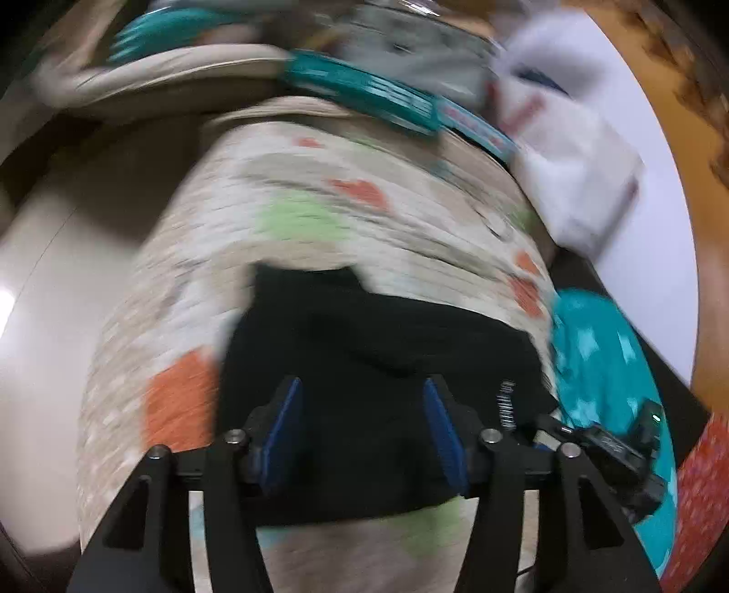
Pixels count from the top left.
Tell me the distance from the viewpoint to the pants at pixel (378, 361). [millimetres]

Approximately 201 millimetres

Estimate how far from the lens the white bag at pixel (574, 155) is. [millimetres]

Approximately 412 millimetres

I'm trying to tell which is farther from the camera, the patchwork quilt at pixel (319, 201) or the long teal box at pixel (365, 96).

The long teal box

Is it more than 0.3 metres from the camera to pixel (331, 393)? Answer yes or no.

No

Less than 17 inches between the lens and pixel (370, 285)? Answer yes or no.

Yes

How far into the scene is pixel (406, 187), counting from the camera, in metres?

Approximately 0.412 metres

